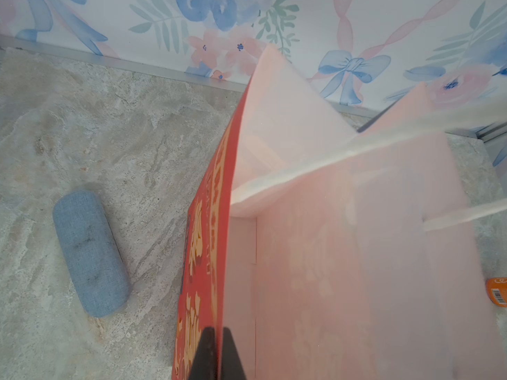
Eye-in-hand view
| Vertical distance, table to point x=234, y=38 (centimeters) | 7.0 |
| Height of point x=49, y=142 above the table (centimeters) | 0.0 |
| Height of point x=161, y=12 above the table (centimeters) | 8.2 |
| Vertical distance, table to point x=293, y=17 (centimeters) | 12.5 |
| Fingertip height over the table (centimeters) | 25.8 |
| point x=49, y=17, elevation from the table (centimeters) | 3.4 |
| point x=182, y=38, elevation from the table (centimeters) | 5.0 |
